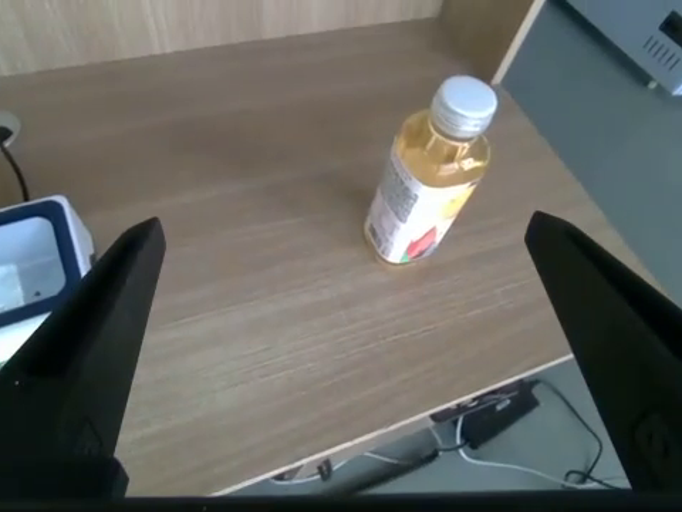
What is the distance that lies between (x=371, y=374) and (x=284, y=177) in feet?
0.698

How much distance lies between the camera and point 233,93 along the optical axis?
1.668ft

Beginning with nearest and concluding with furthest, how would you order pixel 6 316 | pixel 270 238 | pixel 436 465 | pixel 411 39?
pixel 6 316 < pixel 270 238 < pixel 411 39 < pixel 436 465

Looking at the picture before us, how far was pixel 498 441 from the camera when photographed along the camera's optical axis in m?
1.124

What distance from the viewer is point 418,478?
41.07 inches

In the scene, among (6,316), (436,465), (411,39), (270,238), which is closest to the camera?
(6,316)

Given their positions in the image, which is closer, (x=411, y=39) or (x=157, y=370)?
(x=157, y=370)

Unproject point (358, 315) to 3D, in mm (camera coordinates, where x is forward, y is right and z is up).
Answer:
(404, 14, -52)

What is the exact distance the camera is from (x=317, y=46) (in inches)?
22.48

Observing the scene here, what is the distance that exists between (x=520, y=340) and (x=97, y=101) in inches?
19.13

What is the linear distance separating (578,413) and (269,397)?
1.108m

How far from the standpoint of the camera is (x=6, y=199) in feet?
1.313

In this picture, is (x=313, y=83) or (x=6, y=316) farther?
(x=313, y=83)

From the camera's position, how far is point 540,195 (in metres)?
0.514

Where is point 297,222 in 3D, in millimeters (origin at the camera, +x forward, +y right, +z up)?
(439, -42, 32)

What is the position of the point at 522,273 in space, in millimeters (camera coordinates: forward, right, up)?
(458, 174, -17)

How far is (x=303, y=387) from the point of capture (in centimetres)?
36.4

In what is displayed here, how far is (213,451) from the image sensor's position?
0.328 metres

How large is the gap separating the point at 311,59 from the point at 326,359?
373 mm

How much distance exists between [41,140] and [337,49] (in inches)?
14.05

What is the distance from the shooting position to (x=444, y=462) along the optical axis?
3.519 ft

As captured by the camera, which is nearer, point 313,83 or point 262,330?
point 262,330

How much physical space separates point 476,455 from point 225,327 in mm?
924
